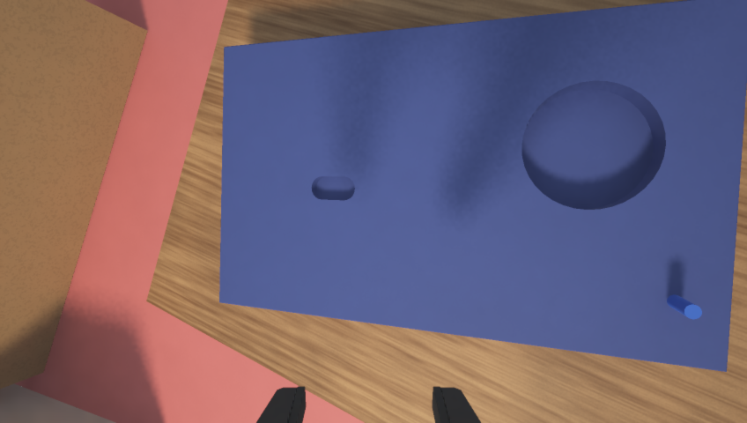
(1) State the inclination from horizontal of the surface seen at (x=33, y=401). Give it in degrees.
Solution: Around 90°.
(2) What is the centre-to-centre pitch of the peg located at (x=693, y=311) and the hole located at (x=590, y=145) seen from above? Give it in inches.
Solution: Around 2.4 inches.
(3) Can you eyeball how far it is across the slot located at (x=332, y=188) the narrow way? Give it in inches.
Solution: Around 0.4 inches.
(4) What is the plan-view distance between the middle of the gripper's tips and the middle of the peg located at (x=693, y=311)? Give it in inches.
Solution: Around 3.6 inches.
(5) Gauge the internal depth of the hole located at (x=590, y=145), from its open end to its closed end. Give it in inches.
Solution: Around 0.5 inches.
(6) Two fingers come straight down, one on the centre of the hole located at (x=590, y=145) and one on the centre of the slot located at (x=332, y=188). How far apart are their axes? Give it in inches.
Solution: Around 4.0 inches.
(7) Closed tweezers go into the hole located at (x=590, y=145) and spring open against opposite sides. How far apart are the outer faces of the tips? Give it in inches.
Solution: Around 1.8 inches.
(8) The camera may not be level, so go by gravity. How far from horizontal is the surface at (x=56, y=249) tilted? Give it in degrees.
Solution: Around 90°.
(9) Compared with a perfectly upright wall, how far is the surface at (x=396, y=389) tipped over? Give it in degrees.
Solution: Around 90°.
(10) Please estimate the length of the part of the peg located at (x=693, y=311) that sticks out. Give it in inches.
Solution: Around 0.5 inches.
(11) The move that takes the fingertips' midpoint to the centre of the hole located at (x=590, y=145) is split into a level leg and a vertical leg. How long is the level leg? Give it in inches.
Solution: Around 3.8 inches.
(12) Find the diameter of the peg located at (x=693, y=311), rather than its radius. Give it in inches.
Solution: Around 0.2 inches.
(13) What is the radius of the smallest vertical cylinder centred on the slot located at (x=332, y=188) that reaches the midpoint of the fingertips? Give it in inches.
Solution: Around 2.7 inches.
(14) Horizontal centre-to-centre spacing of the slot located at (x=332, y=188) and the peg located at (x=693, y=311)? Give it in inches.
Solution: Around 5.3 inches.
